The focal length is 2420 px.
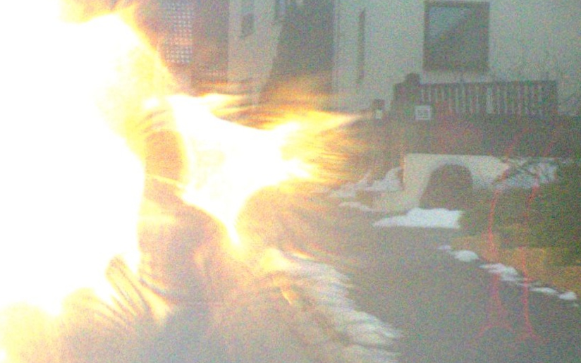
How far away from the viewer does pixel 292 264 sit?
2414 centimetres

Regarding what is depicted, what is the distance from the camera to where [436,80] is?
3690 cm

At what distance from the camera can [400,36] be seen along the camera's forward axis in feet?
149

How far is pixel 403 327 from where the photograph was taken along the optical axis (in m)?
17.0

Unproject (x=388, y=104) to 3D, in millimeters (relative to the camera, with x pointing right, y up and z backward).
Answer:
(1726, 1353, -42864)

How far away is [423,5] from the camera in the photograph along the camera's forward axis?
45515 millimetres

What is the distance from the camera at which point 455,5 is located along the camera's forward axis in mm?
45748

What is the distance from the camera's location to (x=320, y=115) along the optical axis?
55.3 m

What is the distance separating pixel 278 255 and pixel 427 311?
751 centimetres

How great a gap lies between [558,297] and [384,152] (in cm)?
2509

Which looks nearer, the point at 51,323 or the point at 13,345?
the point at 13,345

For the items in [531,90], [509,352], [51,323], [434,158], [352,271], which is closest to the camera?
[509,352]

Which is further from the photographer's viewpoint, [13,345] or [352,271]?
[352,271]

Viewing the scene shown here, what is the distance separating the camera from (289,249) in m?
26.7

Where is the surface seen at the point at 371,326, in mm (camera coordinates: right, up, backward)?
(562, -1011, -16977)

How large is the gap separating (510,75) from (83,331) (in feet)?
92.2

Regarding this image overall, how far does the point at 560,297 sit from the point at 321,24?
4953cm

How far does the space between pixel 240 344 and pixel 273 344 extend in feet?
0.75

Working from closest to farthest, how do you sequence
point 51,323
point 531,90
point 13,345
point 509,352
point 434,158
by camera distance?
point 509,352, point 13,345, point 51,323, point 434,158, point 531,90

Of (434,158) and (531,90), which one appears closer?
(434,158)

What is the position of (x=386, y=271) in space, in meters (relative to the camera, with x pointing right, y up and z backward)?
(0.88, -0.83, -22.53)

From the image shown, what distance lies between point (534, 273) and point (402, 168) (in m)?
20.0

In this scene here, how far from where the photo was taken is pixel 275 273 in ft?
78.5
